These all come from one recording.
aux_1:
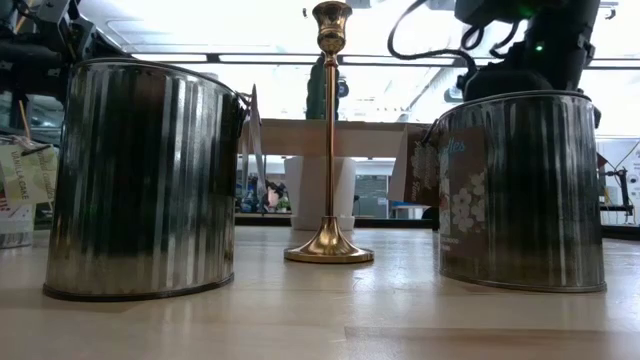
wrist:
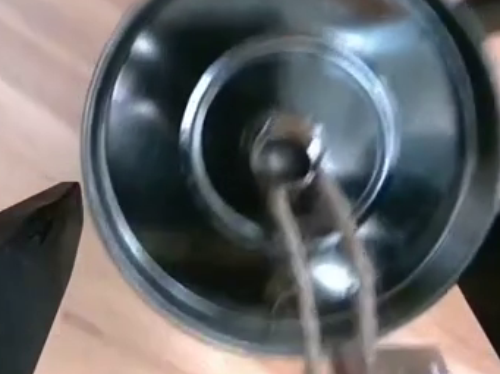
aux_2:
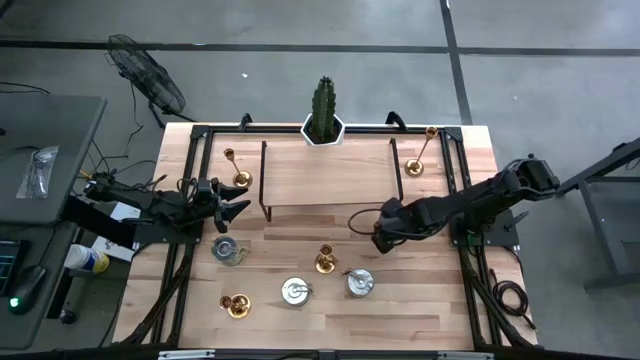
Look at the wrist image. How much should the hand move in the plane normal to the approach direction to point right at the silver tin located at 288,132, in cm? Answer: right 0.3; up 1.9
